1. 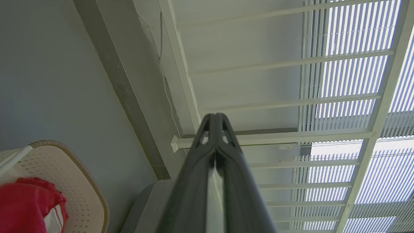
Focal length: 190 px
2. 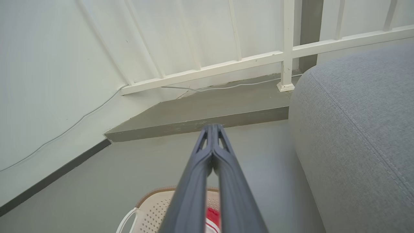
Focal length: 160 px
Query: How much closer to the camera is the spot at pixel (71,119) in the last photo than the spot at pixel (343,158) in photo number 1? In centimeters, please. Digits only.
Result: 31.2
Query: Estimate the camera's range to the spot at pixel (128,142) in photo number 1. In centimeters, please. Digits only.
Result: 79.9
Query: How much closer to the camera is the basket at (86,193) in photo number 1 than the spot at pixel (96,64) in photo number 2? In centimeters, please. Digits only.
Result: 30.4
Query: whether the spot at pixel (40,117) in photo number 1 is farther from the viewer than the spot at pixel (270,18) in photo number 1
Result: No.
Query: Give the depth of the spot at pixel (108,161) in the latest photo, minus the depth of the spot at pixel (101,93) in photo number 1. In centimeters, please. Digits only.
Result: 14.8
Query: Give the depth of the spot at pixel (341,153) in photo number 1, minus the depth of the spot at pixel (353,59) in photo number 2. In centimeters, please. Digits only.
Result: 74.7
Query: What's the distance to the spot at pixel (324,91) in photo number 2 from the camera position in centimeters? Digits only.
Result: 31.2
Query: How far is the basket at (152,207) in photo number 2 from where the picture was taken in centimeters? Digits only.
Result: 44.4
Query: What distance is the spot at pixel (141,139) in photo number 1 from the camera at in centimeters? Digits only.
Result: 87.2
